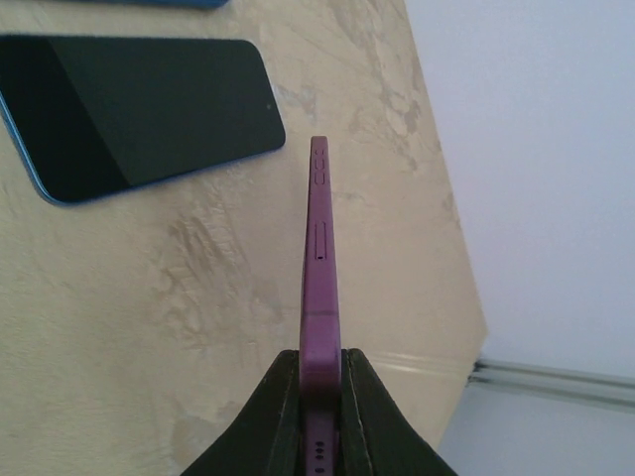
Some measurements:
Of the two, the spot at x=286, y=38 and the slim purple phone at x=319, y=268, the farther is the spot at x=286, y=38.
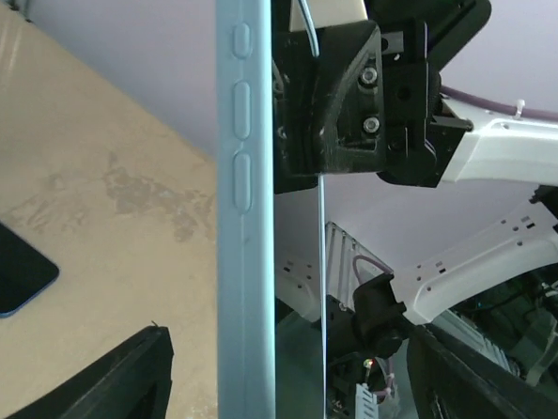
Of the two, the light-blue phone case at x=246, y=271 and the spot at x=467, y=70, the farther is the spot at x=467, y=70.
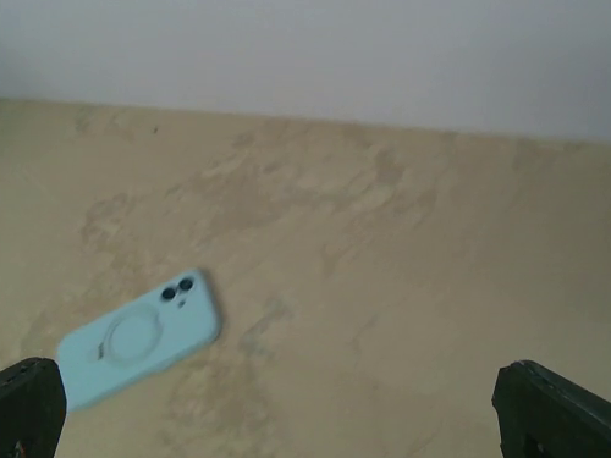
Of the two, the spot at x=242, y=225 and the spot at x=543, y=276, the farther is the spot at x=242, y=225.
